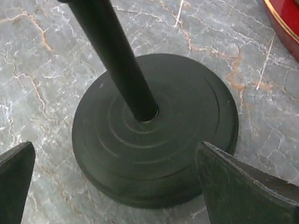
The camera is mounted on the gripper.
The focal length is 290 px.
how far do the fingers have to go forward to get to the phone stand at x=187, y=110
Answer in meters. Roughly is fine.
I'd say 0.04 m.

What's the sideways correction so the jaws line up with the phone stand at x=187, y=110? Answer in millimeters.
Around 46 mm right.

